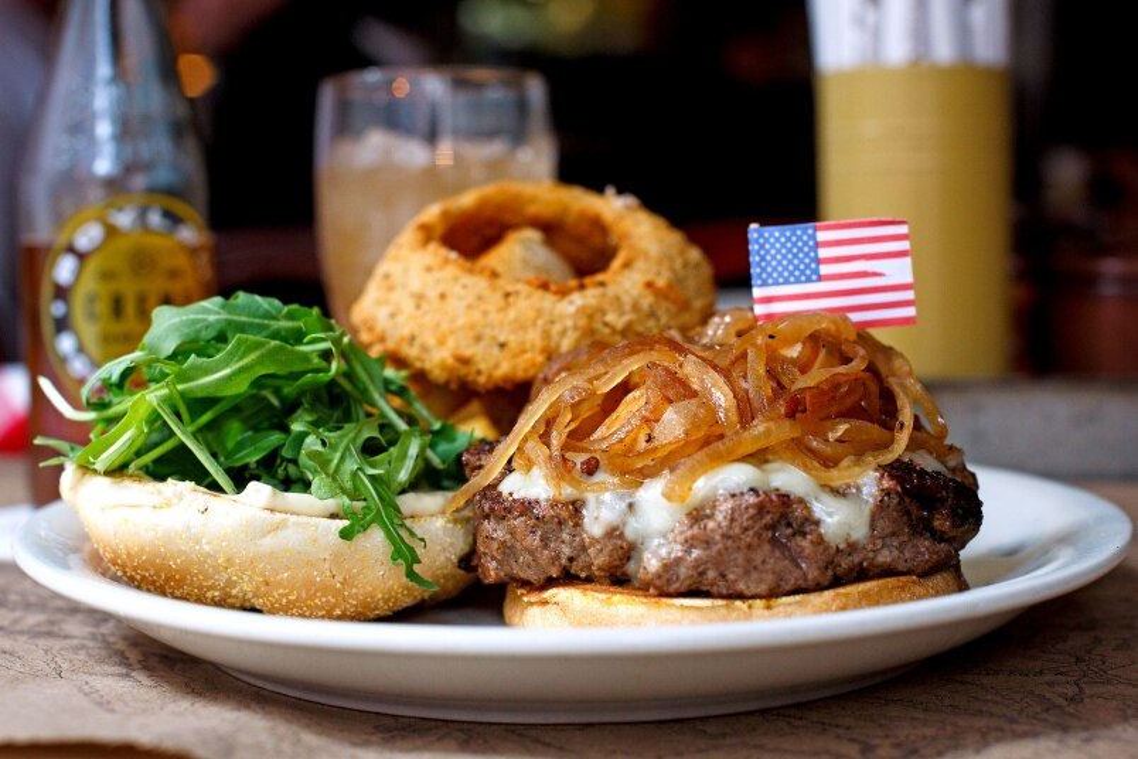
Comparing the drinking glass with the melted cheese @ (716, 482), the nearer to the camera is the melted cheese.
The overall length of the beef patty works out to 10.7 cm.
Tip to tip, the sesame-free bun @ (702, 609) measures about 9.8 cm.
